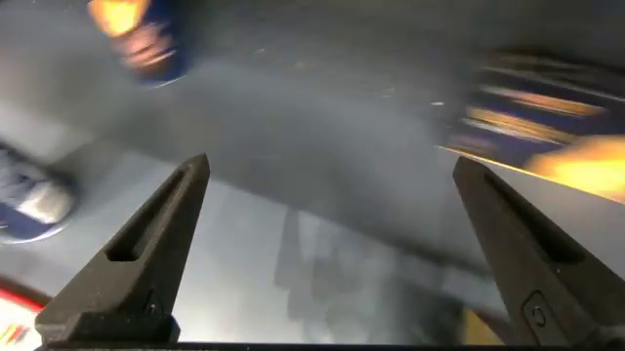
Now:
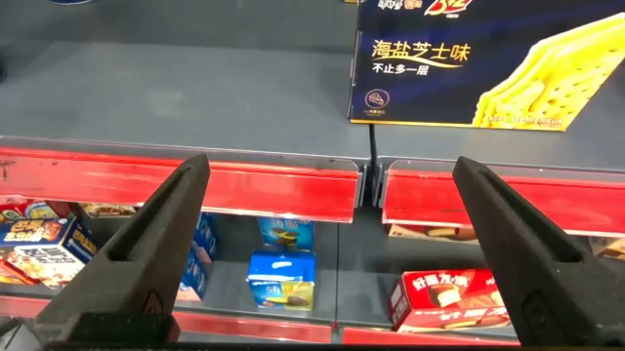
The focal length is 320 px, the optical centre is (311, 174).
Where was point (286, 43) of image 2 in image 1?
[361, 227]
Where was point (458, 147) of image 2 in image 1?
out of view
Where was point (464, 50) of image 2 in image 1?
out of view
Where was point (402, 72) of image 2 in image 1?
out of view
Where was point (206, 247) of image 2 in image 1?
hidden
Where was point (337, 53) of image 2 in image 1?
[412, 261]
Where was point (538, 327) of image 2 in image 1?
on the gripper
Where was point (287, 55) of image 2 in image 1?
[359, 249]
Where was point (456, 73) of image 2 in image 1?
out of view
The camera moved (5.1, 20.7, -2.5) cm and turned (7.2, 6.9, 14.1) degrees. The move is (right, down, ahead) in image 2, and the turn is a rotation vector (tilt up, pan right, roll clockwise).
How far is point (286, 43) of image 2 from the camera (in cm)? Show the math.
Same point in image 1: (361, 227)
Lens distortion: small
Corrected for the turn = (361, 227) rotated by (-7.2, -6.9, -14.1) degrees = (340, 259)
Disparity in y = 259 - 43 = 216 px
Pixels from centre = 259 - 174 = 85 px
Depth = (focal length * move down - pixels from centre * move ahead) / disparity = (320 * 20.7 - 85 * (-2.5)) / 216 = (6624 - (-212.5)) / 216 = 6836.5 / 216 = 31.7 cm
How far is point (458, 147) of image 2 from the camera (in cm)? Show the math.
Same point in image 1: out of view, so can't triangulate
Estimated depth ≈ 22.1 cm
